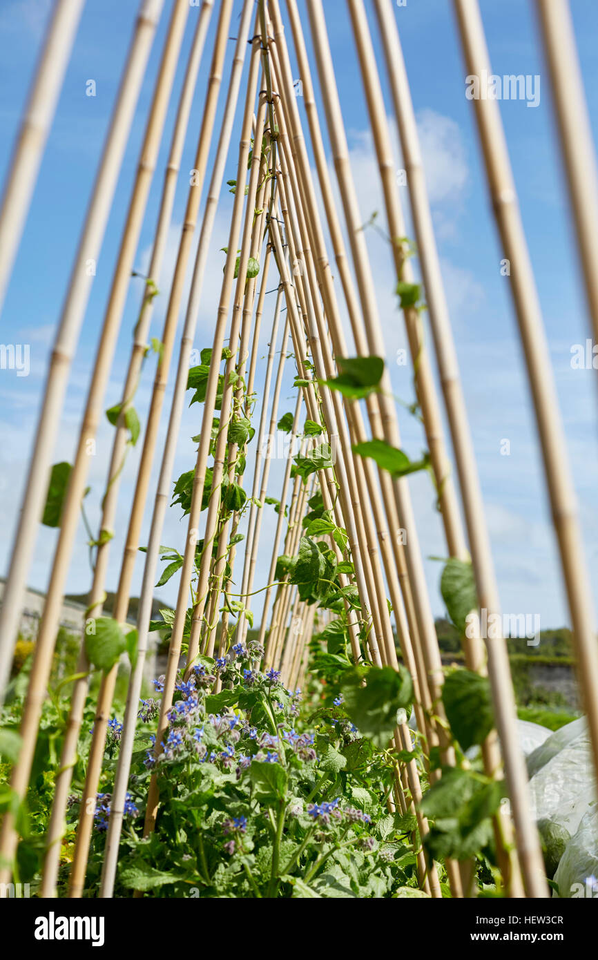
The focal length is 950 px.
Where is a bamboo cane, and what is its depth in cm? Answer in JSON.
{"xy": [207, 408], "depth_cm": 220.7}
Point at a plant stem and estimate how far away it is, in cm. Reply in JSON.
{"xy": [277, 851], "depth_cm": 196.1}
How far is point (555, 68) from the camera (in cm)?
123.8
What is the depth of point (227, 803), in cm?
197.5
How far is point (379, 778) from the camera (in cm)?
246.7
